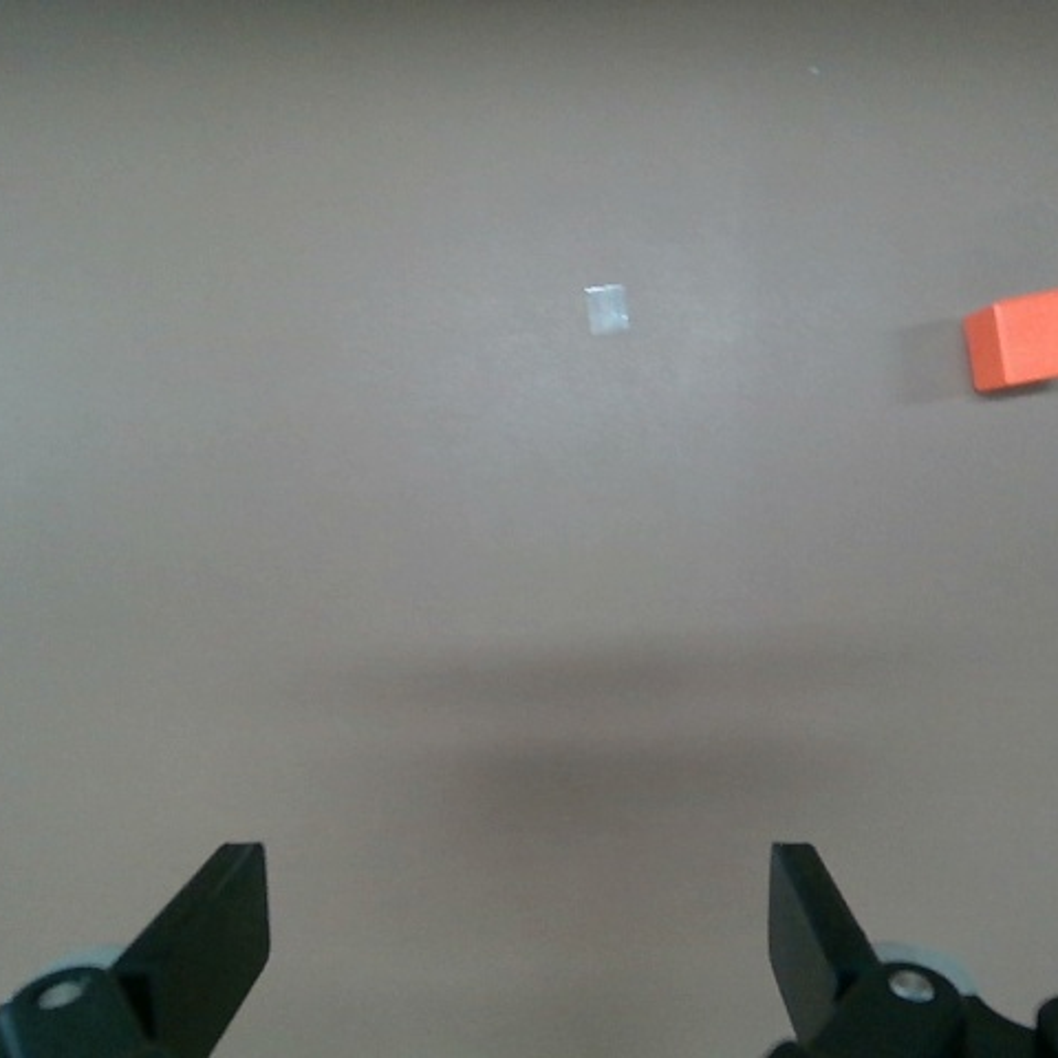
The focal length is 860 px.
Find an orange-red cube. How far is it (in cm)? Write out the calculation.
Position in the image: (1026, 340)
Opposite edges: (1018, 296), (1035, 380)
Apparent size = sqrt((1035 - 1018)**2 + (380 - 296)**2) = 86 px
True size ~ 5.1 cm
Distance from the camera = focal length * true size / apparent size = 860 * 5.1 / 86 = 51.0 cm
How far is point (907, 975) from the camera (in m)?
0.105
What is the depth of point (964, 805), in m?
0.563
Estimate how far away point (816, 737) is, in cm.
56.6
